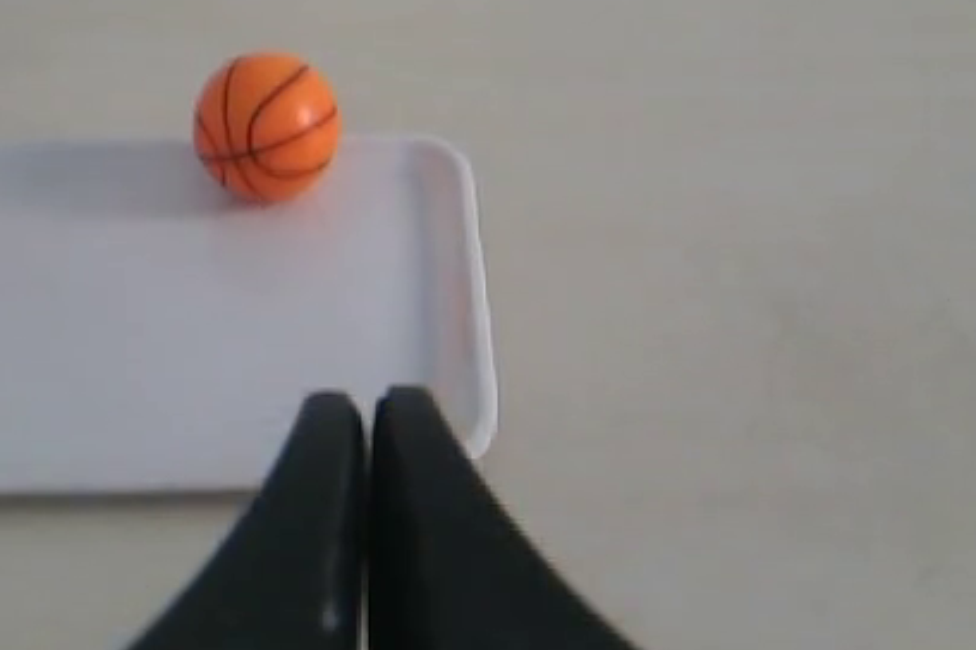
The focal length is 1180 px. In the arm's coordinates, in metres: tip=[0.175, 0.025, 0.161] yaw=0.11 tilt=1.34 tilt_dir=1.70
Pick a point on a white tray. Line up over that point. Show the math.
White tray: at (39, 328)
Going straight down, the gripper lands: below the picture
Error right in the picture ≈ -0.128 m
Error up in the picture ≈ 0.243 m
Picture right, in the arm's axes = (cos(yaw), sin(yaw)) = (cos(0.11), sin(0.11)) = (0.994, 0.110)
Picture up, in the arm's axes = (-sin(yaw), cos(yaw)) = (-0.110, 0.994)
Move = error right × picture right + error up × picture up = -0.128 × (0.994, 0.110) + 0.243 × (-0.110, 0.994) = (-0.154, 0.227) m
Goal = tip + move = (0.175, 0.025) + (-0.154, 0.227) = (0.021, 0.252) m
Length of the move = √((-0.154)² + 0.227²) = 0.274 m
Lined up to begin with (within 0.02 m)? 0.274 ≥ 0.02, so no
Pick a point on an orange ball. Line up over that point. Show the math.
Orange ball: at (269, 125)
Going straight down, the gripper lands: below the picture
Error right in the picture ≈ -0.045 m
Error up in the picture ≈ 0.305 m
Picture right, in the arm's axes = (cos(yaw), sin(yaw)) = (cos(0.11), sin(0.11)) = (0.994, 0.110)
Picture up, in the arm's axes = (-sin(yaw), cos(yaw)) = (-0.110, 0.994)
Move = error right × picture right + error up × picture up = -0.045 × (0.994, 0.110) + 0.305 × (-0.110, 0.994) = (-0.078, 0.298) m
Goal = tip + move = (0.175, 0.025) + (-0.078, 0.298) = (0.097, 0.323) m
Length of the move = √((-0.078)² + 0.298²) = 0.308 m
Lined up to begin with (within 0.02 m)? 0.308 ≥ 0.02, so no
